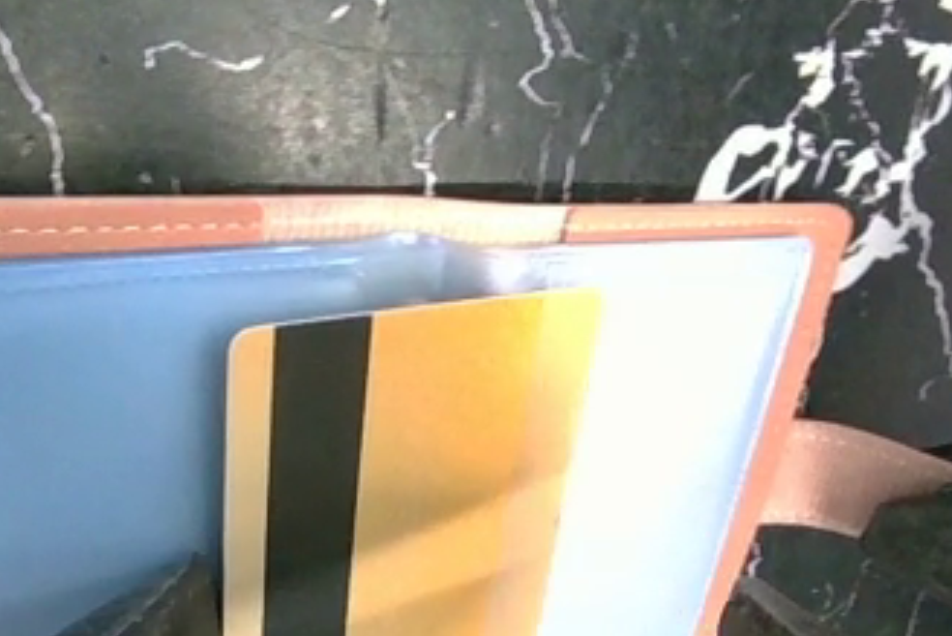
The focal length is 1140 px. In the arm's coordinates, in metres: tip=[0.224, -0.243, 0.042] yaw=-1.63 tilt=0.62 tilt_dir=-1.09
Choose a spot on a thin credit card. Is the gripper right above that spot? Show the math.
Thin credit card: pixel (396, 439)
Going straight down, the gripper lands at: (408, 533)
Offset right in the picture ≈ -0.001 m
Offset up in the picture ≈ 0.016 m
Picture right, in the arm's axes = (cos(yaw), sin(yaw)) = (cos(-1.63), sin(-1.63)) = (-0.059, -0.998)
Picture up, in the arm's axes = (-sin(yaw), cos(yaw)) = (0.998, -0.059)
Move = offset right · picture right + offset up · picture up = -0.001 · (-0.059, -0.998) + 0.016 · (0.998, -0.059) = (0.016, 0.000) m
Goal = tip + move = (0.224, -0.243) + (0.016, 0.000) = (0.240, -0.243) m
Length of the move = √(0.016² + 0.000²) = 0.016 m
Lined up (within 0.02 m)? 0.016 < 0.02, so yes
